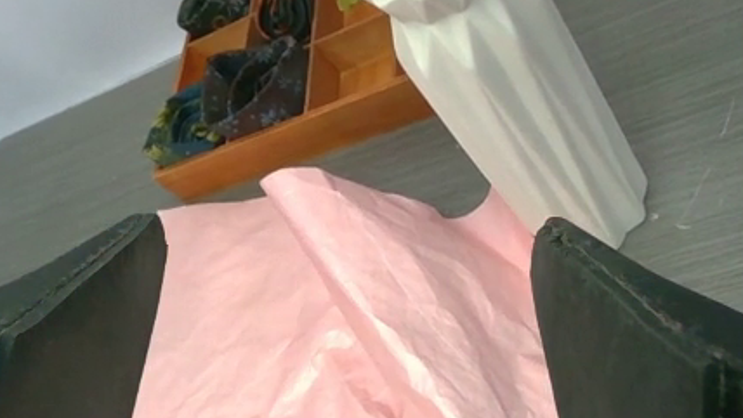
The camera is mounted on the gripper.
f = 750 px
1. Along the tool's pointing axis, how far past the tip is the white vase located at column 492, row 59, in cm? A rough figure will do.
17
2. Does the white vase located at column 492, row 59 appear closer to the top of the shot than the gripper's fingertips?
yep
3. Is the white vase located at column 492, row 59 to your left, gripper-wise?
nope
